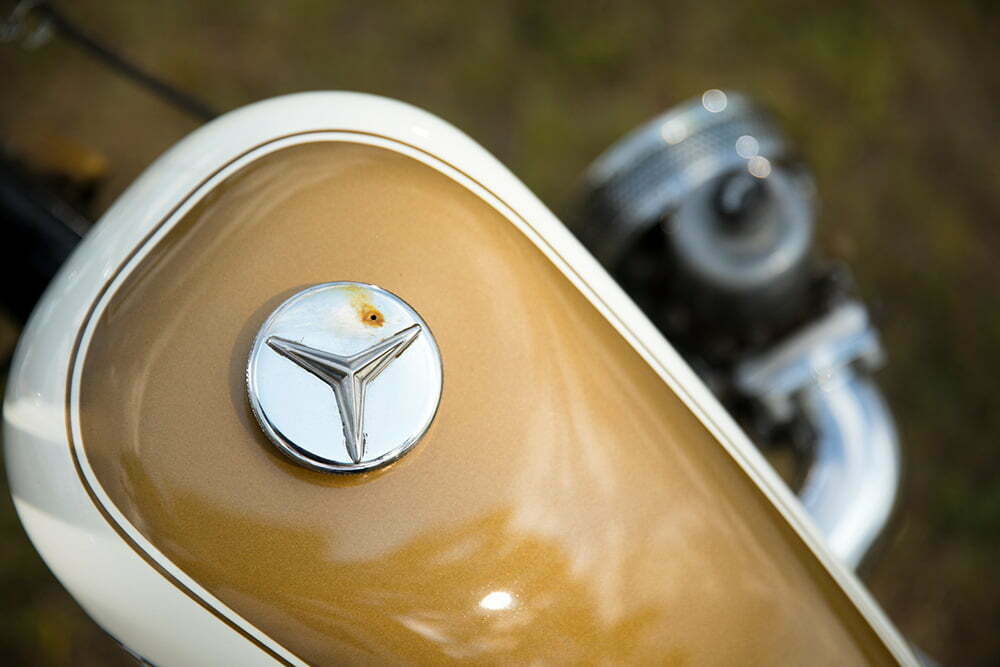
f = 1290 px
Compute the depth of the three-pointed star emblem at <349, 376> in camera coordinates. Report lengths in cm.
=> ~42 cm
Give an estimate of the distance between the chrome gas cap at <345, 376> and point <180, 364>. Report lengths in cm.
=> ~6 cm
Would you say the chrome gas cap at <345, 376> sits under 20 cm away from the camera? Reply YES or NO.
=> NO
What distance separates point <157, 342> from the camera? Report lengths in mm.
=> ~428 mm
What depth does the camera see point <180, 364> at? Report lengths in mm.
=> ~426 mm
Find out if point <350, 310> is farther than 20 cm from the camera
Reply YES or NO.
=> YES
